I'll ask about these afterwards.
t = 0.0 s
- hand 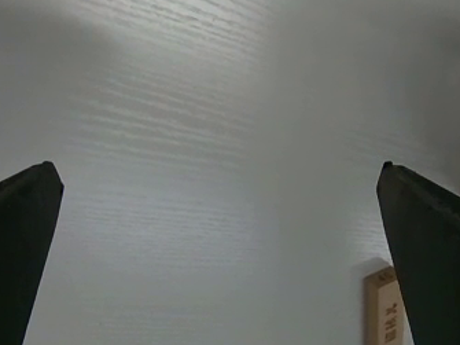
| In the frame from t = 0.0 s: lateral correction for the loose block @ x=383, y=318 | right |
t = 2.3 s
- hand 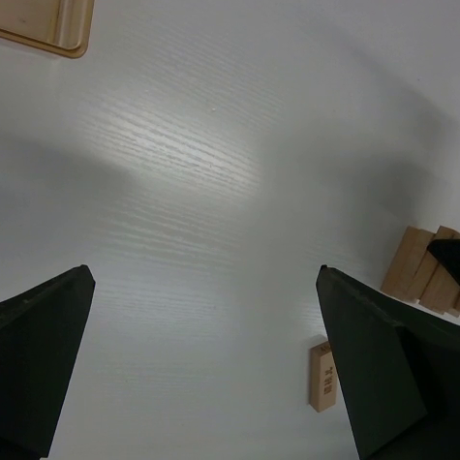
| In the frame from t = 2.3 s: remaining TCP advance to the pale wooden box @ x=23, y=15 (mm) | 126 |
